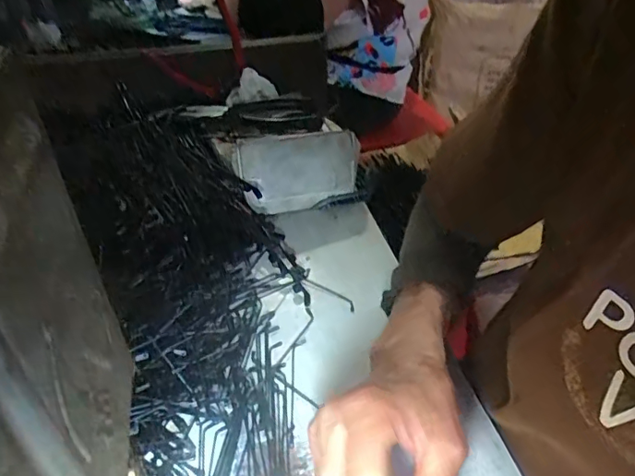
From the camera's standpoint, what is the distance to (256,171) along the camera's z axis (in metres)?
0.482

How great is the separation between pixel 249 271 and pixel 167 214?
3.30 inches

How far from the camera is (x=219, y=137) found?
0.519 m

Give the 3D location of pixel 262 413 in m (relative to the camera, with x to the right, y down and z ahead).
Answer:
(-0.037, 0.117, 0.344)

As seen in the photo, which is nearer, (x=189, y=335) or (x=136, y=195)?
(x=189, y=335)

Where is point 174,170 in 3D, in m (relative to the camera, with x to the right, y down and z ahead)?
(-0.128, -0.061, 0.462)

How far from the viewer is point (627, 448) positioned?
222 mm

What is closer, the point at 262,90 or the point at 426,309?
the point at 426,309

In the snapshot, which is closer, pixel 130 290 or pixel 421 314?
pixel 421 314

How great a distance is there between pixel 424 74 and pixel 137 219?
145.4cm

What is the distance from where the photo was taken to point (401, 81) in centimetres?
112.7

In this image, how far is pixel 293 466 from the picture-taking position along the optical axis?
1.046 ft

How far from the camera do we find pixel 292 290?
0.431 meters

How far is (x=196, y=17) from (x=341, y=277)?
0.773 metres

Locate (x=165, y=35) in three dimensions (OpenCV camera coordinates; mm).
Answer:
(-288, -385, 980)

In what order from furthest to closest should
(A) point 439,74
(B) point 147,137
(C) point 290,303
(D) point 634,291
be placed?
(A) point 439,74
(B) point 147,137
(C) point 290,303
(D) point 634,291

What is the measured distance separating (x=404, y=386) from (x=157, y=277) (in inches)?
8.63

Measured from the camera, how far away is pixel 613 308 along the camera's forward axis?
0.219m

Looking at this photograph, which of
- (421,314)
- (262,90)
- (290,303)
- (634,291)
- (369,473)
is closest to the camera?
(634,291)

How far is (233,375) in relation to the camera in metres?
0.365

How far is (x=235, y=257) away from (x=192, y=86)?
11.09 inches

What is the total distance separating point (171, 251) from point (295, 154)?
151 millimetres

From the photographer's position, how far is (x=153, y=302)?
1.266 ft
